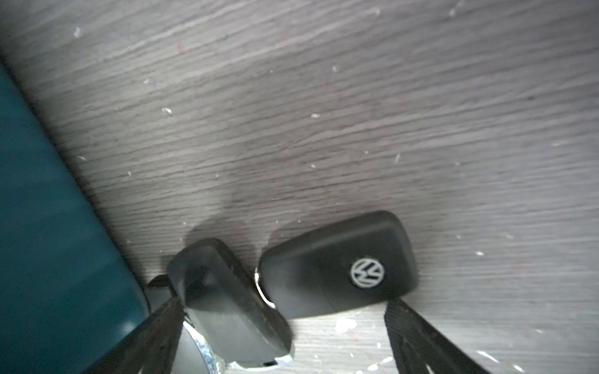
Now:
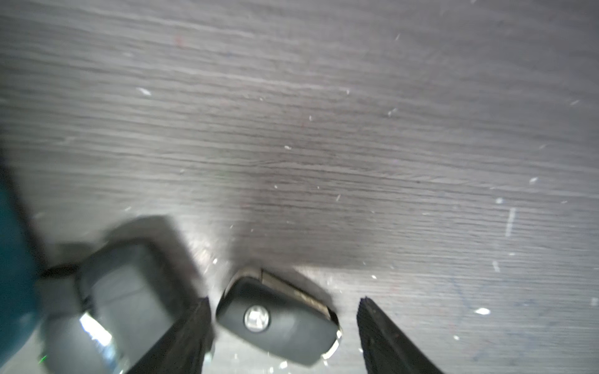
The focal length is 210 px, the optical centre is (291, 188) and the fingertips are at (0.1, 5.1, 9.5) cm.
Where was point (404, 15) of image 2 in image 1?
out of view
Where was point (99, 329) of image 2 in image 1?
[193, 329]
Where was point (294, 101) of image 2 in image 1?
[310, 56]
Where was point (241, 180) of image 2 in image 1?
[273, 169]
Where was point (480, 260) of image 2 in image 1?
out of view
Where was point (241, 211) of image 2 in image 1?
[282, 203]
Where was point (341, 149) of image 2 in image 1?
[386, 92]
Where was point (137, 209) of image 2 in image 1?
[191, 222]
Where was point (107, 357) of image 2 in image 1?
[206, 354]
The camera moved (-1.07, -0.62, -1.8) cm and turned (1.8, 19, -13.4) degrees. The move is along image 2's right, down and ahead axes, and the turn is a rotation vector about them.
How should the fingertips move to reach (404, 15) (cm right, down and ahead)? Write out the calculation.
In image 1: out of view, so can't triangulate
Depth by eye ≈ 9.4 cm
Right of the camera ≈ 5.1 cm
Down from the camera ≈ -7.2 cm
Offset = (right, down, depth) − fingertips = (5.1, -7.2, 9.4) − (0.1, 5.1, 9.5) = (5.0, -12.3, -0.1) cm
Would closing now pinch that exact spot? no
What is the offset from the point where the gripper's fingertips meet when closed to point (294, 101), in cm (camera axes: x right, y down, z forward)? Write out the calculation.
In image 1: (310, 56)
Lens distortion: small
Corrected for the turn = (310, 56) rotated by (-1.8, -19, 13.4) degrees = (270, 65)
Disparity in y = 65 − 101 = -36 px
Pixels from centre = 65 − 188 = -123 px
Depth = (focal length × move down − pixels from centre × move ahead) / disparity = (210 × (-0.62) − (-123) × (-1.8)) / (-36) = (-130.2 − 221.4) / (-36) = -351.6 / (-36) = 9.8 cm
Right of the camera ≈ 0.2 cm
Down from the camera ≈ -3.7 cm
Offset = (right, down, depth) − fingertips = (0.2, -3.7, 9.8) − (0.1, 5.1, 9.5) = (0.1, -8.8, 0.3) cm
Would closing now pinch that exact spot? no
